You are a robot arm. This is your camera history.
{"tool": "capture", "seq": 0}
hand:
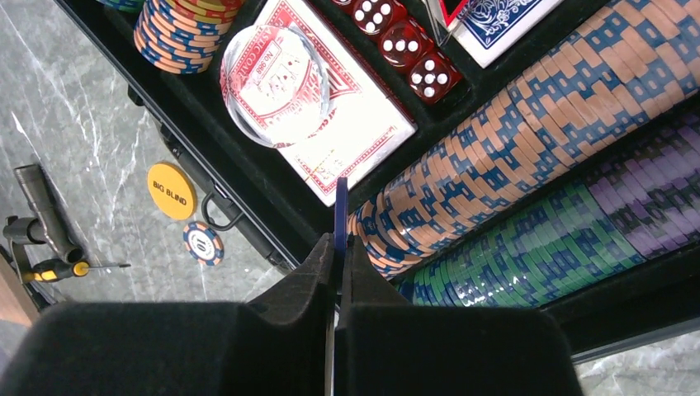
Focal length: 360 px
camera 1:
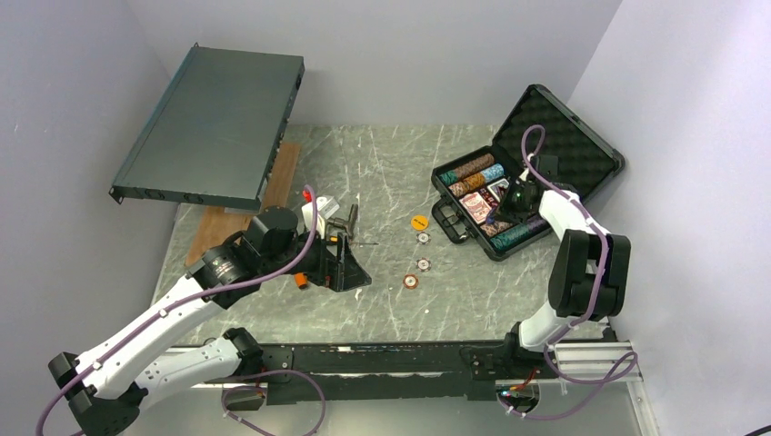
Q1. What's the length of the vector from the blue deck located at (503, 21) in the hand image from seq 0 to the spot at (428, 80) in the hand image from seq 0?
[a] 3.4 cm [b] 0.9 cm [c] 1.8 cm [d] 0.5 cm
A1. [a]

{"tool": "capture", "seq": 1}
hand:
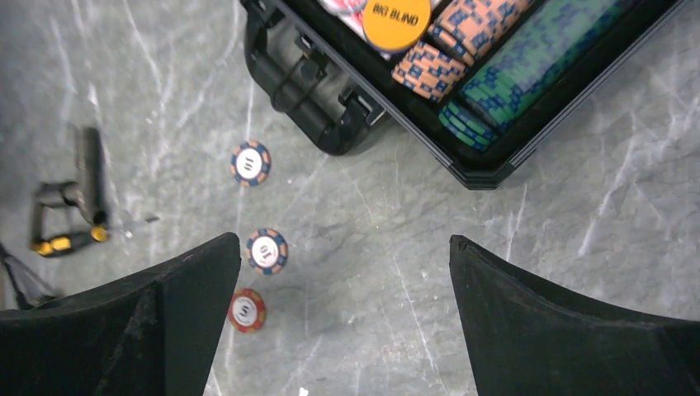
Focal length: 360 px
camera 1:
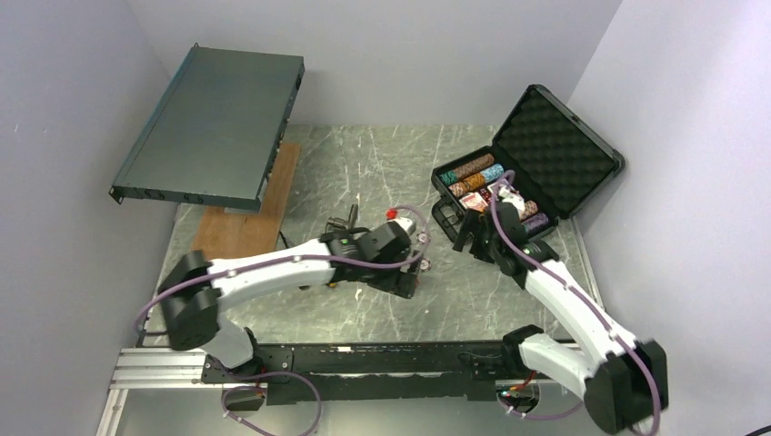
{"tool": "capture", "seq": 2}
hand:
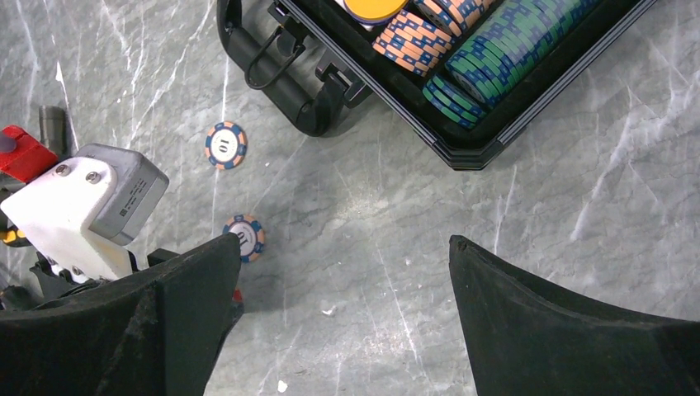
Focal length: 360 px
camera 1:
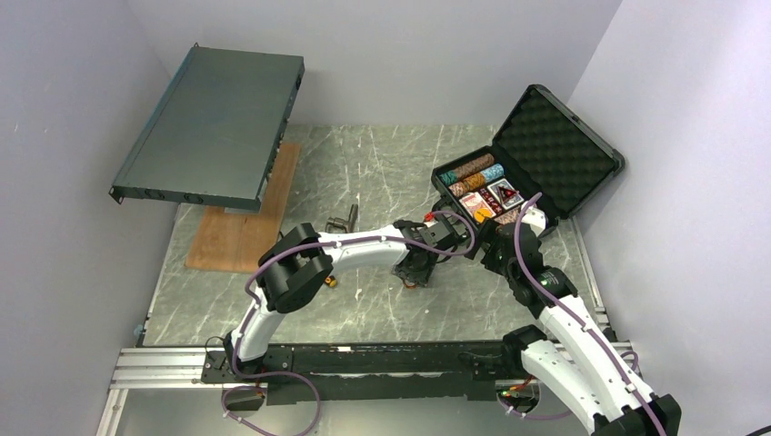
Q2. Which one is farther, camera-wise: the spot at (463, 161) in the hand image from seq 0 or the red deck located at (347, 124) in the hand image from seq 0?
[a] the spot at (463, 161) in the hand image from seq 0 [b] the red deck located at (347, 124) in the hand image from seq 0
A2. [b]

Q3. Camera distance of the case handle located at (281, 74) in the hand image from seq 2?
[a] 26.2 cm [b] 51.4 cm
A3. [a]

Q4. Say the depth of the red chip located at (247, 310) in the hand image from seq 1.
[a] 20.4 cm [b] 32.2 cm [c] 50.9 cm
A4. [b]

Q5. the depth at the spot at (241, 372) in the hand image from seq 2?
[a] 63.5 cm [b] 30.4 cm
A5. [b]

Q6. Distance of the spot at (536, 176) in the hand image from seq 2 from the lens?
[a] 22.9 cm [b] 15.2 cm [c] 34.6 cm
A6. [a]

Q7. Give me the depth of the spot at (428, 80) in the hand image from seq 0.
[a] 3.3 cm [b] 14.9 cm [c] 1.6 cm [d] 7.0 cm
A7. [b]

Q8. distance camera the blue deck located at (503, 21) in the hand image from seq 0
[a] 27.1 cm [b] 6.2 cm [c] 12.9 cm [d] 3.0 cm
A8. [c]

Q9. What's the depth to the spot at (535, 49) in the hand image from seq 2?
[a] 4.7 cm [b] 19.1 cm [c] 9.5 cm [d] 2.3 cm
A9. [b]

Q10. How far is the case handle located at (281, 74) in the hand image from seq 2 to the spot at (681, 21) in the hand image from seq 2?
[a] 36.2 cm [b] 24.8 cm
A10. [b]

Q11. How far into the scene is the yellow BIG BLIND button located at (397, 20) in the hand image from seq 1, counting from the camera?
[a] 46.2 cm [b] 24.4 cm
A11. [b]

